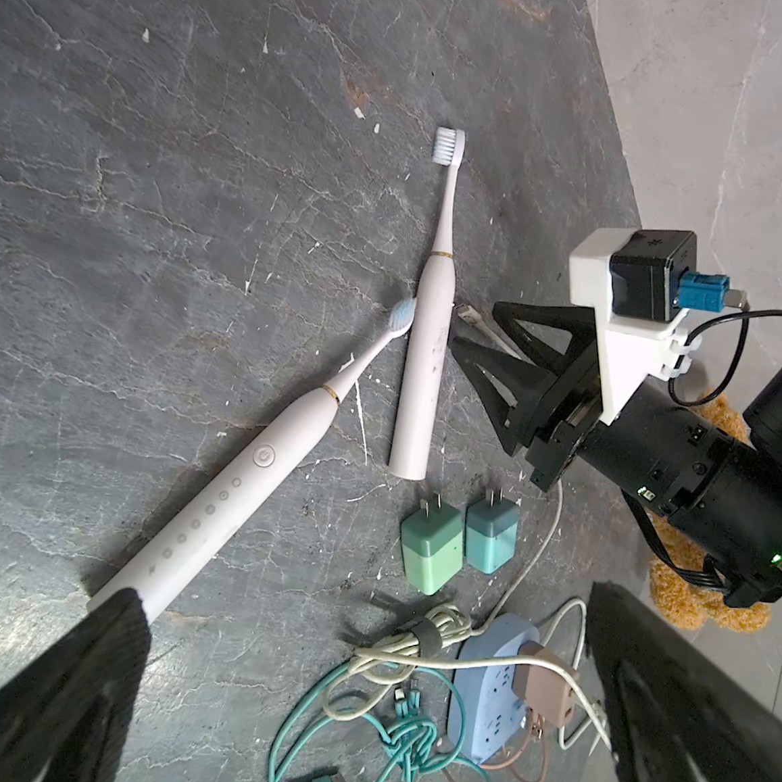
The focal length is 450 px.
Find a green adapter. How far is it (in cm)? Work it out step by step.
Pixel: (432, 526)
Edges: (401, 545), (462, 545)
Size in the image = 462 − 401 = 61 px
Actual size ≈ 4.4 cm
Distance from the camera = focal length × actual size ÷ size in the image = 450 × 4.4 ÷ 61 = 32.5 cm
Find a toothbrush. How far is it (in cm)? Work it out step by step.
Pixel: (203, 526)
Edges: (245, 449), (279, 483)
Size in the image = √((279 − 245)² + (483 − 449)²) = 48 px
Actual size ≈ 2.3 cm
Distance from the camera = focal length × actual size ÷ size in the image = 450 × 2.3 ÷ 48 = 21.6 cm
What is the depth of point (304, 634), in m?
0.275
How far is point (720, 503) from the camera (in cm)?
23.3
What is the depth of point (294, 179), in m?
0.230
